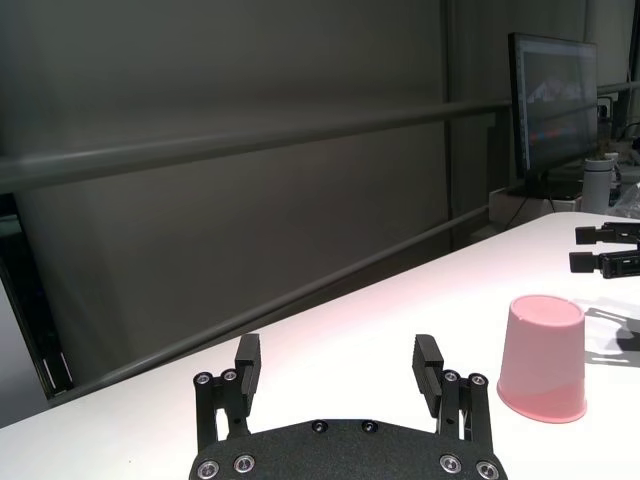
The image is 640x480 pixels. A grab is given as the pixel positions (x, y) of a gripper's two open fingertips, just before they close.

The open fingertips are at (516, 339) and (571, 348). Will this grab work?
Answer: No

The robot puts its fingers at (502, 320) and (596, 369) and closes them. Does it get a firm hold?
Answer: Yes

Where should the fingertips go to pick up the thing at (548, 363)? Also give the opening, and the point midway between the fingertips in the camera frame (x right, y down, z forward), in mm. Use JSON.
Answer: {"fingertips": [[492, 335], [600, 353]], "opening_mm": 76, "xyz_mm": [182, 84, 313]}

